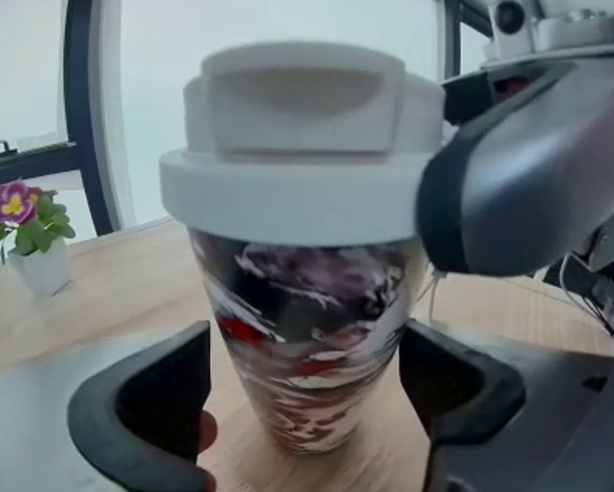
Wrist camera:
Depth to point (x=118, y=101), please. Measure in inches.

24.0 in.

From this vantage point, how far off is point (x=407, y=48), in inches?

33.6 in.

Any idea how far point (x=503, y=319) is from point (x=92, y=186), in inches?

43.3 in.

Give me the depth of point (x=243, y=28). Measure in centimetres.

63.0 cm.

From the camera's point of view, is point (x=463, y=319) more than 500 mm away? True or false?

False.

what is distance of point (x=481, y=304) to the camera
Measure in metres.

0.246 m.

